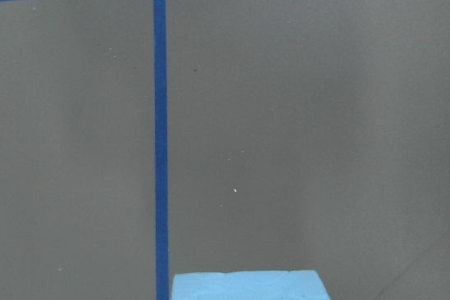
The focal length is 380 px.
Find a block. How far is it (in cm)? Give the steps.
Location: (220, 292)
Endpoints: (172, 297), (329, 297)
Size in the image = 329 - 172 = 157 px
Real size ~ 6.5 cm
Depth = focal length * real size / size in the image = 380 * 6.5 / 157 = 15.7 cm
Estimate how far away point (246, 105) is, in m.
0.285
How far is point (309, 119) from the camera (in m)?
0.277
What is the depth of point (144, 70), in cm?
29.9
